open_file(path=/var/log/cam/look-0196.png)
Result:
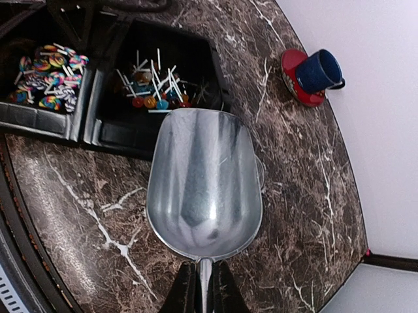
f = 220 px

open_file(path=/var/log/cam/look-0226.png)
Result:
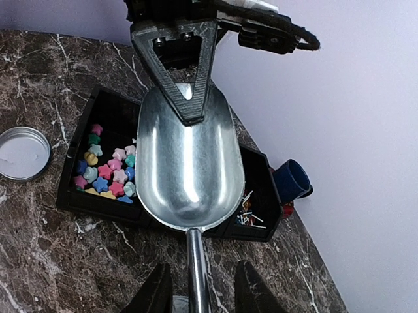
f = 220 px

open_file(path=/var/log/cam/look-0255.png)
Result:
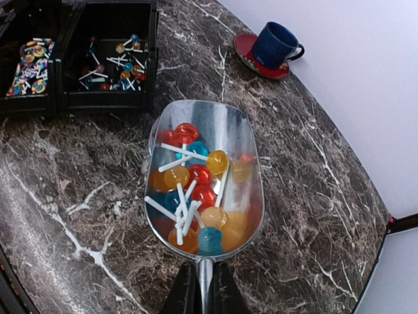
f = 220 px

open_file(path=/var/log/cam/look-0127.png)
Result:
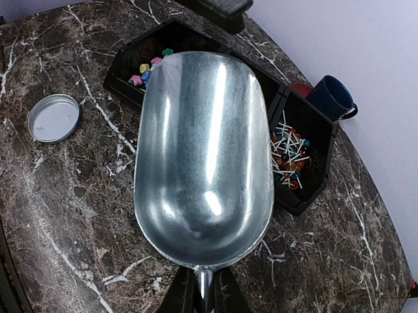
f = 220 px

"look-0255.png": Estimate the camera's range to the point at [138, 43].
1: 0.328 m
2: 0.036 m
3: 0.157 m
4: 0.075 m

1

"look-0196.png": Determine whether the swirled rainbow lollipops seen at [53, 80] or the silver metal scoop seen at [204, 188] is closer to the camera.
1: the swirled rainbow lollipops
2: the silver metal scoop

2

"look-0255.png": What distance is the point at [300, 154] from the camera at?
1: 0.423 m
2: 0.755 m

1

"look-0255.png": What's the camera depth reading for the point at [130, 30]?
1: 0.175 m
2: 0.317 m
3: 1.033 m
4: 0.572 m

2

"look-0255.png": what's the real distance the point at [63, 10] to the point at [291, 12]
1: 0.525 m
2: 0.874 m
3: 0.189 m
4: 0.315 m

1

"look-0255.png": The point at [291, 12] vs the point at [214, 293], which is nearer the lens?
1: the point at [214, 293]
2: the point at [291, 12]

1

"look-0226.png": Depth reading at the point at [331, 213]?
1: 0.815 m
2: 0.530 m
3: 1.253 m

2

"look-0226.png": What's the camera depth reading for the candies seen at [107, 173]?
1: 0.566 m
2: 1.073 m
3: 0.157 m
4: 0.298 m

4

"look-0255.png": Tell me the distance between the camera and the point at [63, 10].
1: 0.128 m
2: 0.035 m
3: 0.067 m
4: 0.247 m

4

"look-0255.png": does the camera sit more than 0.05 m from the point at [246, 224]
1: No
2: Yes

2

